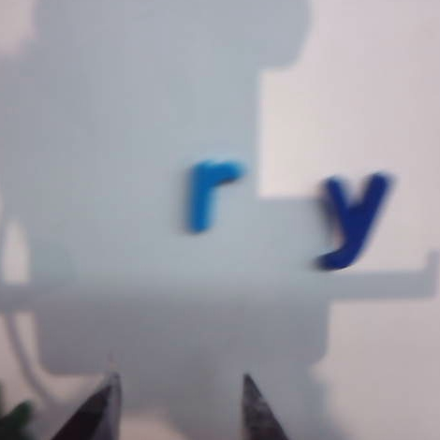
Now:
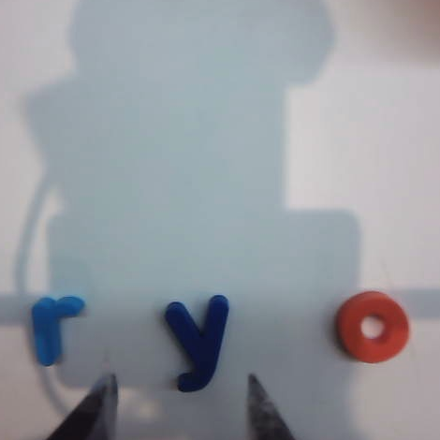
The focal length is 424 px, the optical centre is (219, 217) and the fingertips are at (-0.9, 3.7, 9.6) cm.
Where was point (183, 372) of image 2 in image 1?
[324, 253]
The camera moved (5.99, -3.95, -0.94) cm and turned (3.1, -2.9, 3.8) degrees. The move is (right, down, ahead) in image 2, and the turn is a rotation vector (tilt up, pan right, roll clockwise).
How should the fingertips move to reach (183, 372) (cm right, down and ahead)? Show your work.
Same point in image 1: (324, 253)
Lens distortion: small
Corrected for the turn = (324, 253) rotated by (-3.1, 2.9, -3.8) degrees = (351, 269)
Parallax in x = 351 − 183 = 168 px
Pixels from centre = 351 − 219 = 132 px
Depth = (focal length × move right − pixels from centre × move ahead) / parallax = (424 × 5.99 − 132 × (-0.94)) / 168 = (2539.76 − (-124.08)) / 168 = 2663.84 / 168 = 15.9 cm
Right of the camera = (x − centre x) × depth / focal length = (183 − 219) × 15.9 / 424 = -1.3 cm
Down from the camera = (y − centre y) × depth / focal length = (372 − 217) × 15.9 / 424 = 5.8 cm
Offset = (right, down, depth) − fingertips = (-1.3, 5.8, 15.9) − (-0.9, 3.7, 9.6) = (-0.4, 2.1, 6.3) cm
Would the fingertips close on that exact spot? no
